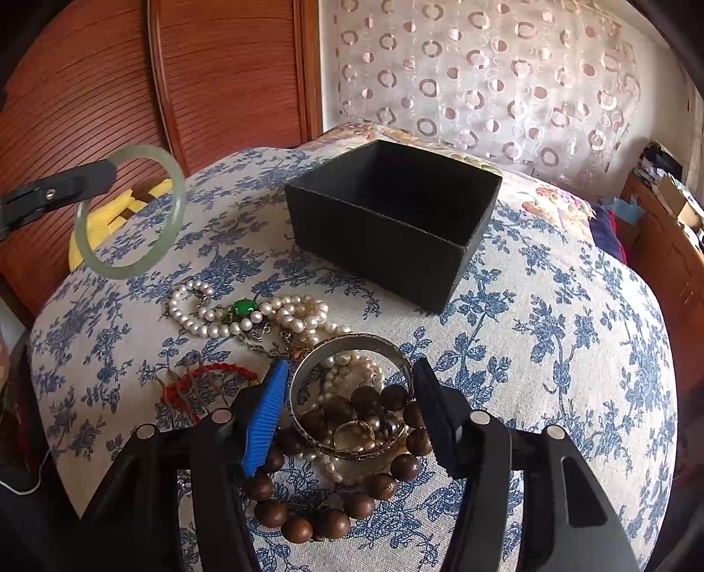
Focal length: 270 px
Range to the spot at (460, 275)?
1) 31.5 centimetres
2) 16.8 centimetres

2) 16.8 centimetres

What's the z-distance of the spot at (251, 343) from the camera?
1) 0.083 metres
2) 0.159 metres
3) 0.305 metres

2) 0.159 metres

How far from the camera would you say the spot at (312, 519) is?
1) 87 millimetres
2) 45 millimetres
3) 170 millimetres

1) 87 millimetres

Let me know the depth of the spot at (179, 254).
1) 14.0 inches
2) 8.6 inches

2) 8.6 inches

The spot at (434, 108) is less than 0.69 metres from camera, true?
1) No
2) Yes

1) No

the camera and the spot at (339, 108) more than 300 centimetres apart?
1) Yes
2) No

2) No

